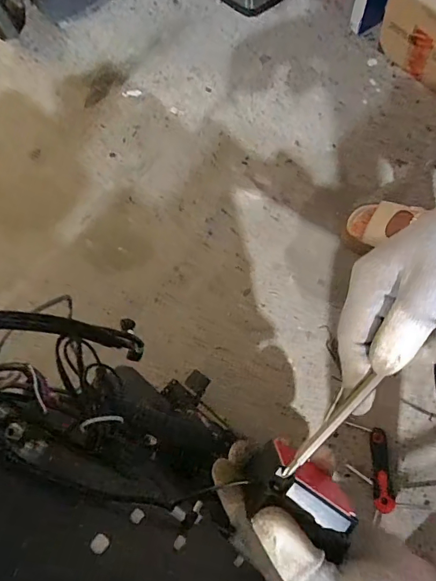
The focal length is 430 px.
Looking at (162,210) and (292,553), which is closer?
(292,553)

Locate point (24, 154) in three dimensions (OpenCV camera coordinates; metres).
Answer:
(-0.392, -0.279, 0.950)

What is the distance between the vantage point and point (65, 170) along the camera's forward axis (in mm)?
926

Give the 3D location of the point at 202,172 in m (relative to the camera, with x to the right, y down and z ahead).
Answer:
(-0.026, -0.236, 0.878)

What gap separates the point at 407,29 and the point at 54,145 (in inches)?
28.92

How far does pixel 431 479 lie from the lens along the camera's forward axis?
0.661 metres

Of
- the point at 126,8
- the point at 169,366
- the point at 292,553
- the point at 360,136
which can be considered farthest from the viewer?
the point at 126,8

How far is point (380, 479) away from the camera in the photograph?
64.6 centimetres

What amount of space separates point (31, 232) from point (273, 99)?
0.559m

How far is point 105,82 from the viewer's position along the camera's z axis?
98.9 centimetres

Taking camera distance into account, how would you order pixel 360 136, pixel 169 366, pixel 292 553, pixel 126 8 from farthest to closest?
pixel 126 8, pixel 360 136, pixel 169 366, pixel 292 553

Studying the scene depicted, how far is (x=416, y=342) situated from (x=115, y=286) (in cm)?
69.4

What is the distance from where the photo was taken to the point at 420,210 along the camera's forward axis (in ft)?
2.323

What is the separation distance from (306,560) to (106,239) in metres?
0.747

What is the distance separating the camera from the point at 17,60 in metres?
1.017

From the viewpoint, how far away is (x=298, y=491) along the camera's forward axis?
21.9 centimetres

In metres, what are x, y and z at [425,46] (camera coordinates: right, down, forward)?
(0.394, -0.460, 0.784)

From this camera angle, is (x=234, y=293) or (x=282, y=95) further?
(x=282, y=95)

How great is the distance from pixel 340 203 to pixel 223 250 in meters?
0.248

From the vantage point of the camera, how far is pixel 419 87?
0.861 m

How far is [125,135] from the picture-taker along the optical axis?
0.929 m

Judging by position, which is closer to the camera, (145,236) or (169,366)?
(169,366)

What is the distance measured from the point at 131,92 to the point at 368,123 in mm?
504
